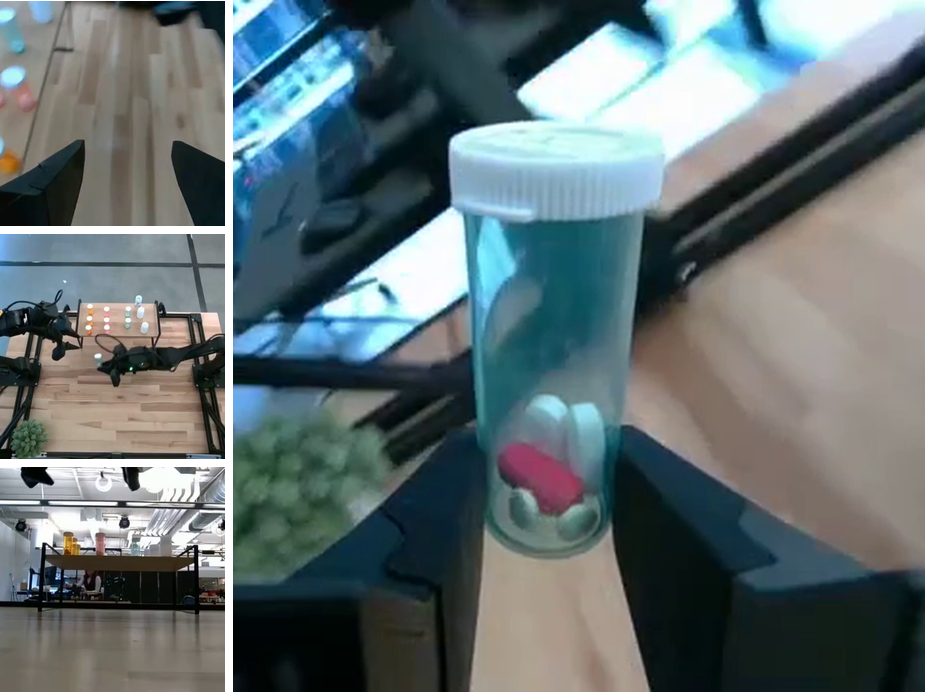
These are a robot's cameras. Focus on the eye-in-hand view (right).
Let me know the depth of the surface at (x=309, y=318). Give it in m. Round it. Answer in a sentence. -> The distance between the lens and the surface at (x=309, y=318) is 0.84 meters.
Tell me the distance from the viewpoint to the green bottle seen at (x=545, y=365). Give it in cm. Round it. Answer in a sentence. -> In this image, the depth of the green bottle seen at (x=545, y=365) is roughly 9 centimeters.
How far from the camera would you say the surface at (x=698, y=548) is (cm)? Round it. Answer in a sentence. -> From the viewpoint of this photo, the surface at (x=698, y=548) is 7 centimeters away.
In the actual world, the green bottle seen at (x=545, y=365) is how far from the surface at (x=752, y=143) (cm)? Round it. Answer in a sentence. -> In the real scene, the green bottle seen at (x=545, y=365) and the surface at (x=752, y=143) are separated by 60 centimeters, point to point.
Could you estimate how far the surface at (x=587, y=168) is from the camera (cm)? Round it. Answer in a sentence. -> From where the picture was taken, the surface at (x=587, y=168) is about 8 centimeters away.
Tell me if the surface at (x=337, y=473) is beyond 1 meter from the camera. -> no
